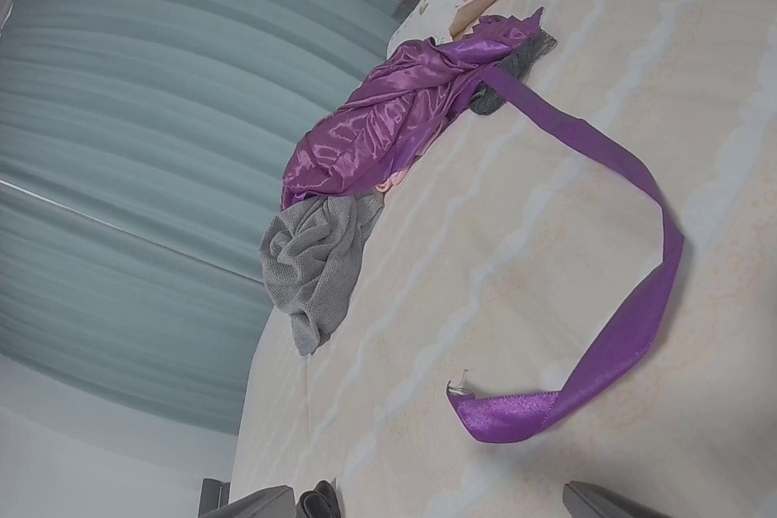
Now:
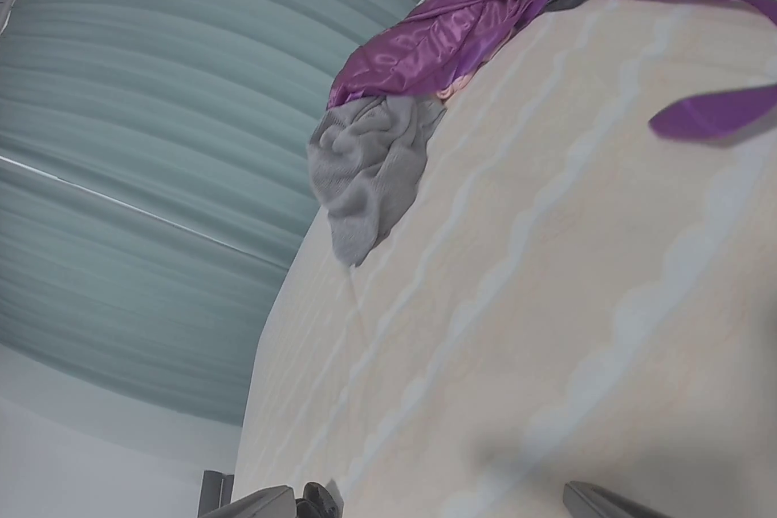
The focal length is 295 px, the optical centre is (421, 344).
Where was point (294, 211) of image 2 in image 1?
hidden
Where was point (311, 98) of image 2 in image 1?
[296, 125]
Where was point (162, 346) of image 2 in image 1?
[161, 361]
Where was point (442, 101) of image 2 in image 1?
[381, 196]
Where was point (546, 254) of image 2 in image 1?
[387, 451]
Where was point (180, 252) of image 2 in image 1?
[175, 274]
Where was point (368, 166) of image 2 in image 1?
[308, 281]
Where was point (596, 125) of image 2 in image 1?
[438, 339]
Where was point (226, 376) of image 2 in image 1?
[223, 388]
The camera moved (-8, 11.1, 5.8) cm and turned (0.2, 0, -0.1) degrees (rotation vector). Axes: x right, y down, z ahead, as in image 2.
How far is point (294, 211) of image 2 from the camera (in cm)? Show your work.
In image 1: hidden, so can't triangulate
Estimated depth ≈ 139.8 cm
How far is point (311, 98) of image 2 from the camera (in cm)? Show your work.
In image 1: (296, 125)
Lens distortion: too large to triangulate
Estimated depth ≈ 106.9 cm
